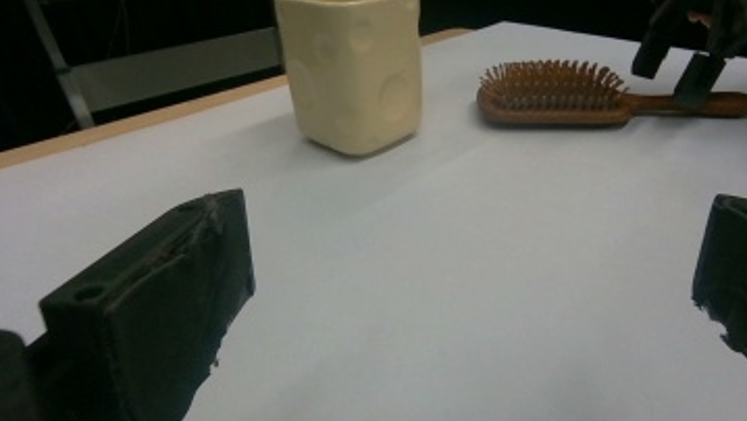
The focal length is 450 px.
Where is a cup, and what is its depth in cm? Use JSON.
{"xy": [346, 21], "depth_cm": 28.1}
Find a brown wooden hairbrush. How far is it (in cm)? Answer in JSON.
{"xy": [546, 92], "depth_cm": 37.4}
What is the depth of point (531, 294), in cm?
21.7
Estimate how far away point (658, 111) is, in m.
0.39
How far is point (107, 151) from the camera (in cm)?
36.1
